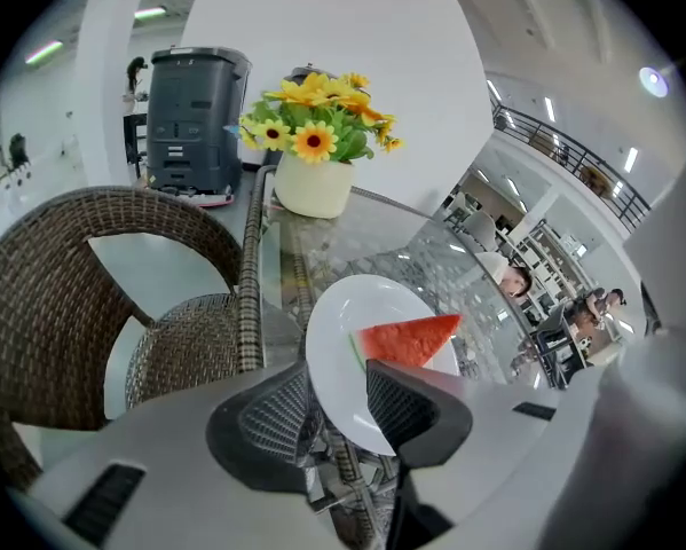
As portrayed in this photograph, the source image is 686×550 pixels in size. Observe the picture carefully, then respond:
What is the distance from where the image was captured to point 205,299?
32.7 cm

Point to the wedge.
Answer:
(411,340)

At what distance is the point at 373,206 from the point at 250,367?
1.202ft

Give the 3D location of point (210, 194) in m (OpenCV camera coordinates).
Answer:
(-0.917, -0.566, 0.954)

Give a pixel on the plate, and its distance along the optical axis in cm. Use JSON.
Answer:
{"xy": [347, 328], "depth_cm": 13.8}

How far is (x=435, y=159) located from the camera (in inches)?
79.26

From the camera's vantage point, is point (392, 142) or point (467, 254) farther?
point (467, 254)

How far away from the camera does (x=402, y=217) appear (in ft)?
1.32

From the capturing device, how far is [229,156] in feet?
2.96

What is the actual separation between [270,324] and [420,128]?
100.21 inches

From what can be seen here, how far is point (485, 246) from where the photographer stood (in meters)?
1.43

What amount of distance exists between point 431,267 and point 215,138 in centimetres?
127.8

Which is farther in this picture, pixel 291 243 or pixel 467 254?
pixel 467 254

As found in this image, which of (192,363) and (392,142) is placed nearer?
(392,142)

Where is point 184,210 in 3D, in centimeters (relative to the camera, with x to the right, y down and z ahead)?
(-27.3, -11.4, 22.5)

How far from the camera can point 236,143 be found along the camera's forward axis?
96.3 centimetres

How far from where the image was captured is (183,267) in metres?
0.70

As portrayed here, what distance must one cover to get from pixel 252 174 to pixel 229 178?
2.041ft

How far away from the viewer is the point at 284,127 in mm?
117
